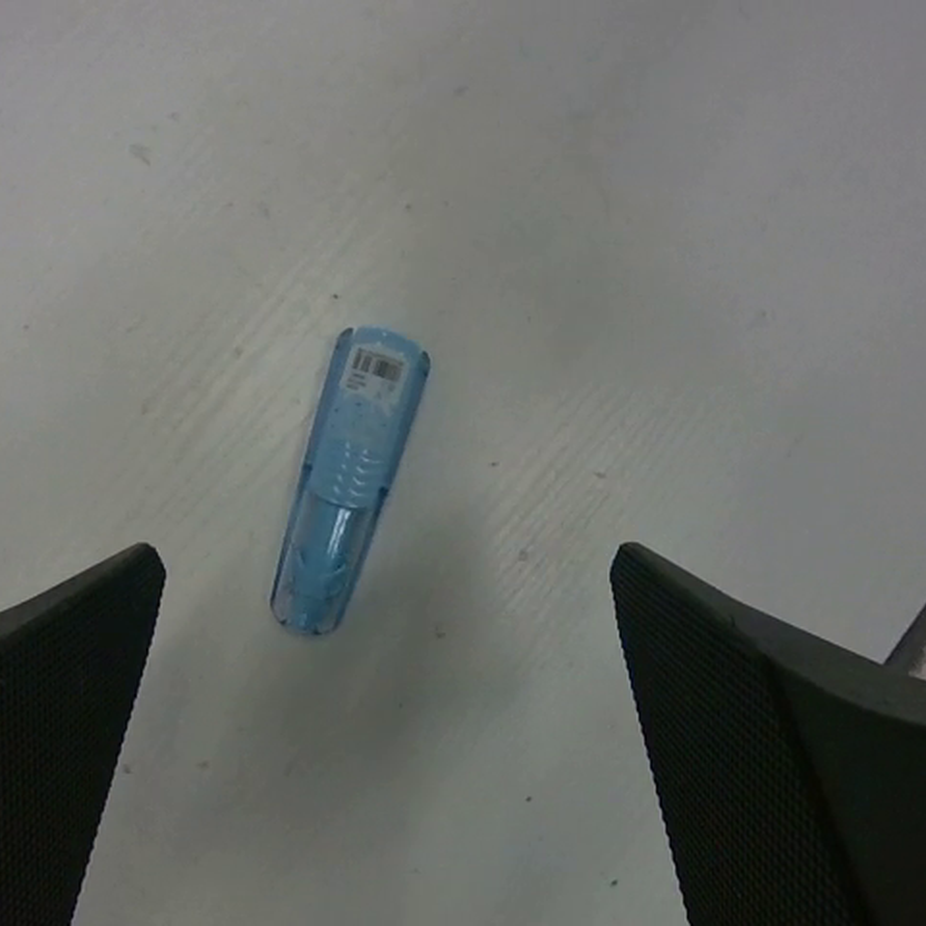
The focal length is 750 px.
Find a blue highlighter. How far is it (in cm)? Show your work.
Location: (379, 367)
Endpoints: (296, 630), (390, 331)
Size in pixels = √((390 - 296)² + (630 - 331)²) = 313 px
Real size ≈ 8.5 cm
Distance from the camera = focal length · real size / size in pixels = 750 · 8.5 / 313 = 20.4 cm
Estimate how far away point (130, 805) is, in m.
0.205
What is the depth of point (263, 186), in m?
0.216
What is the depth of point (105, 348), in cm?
21.0
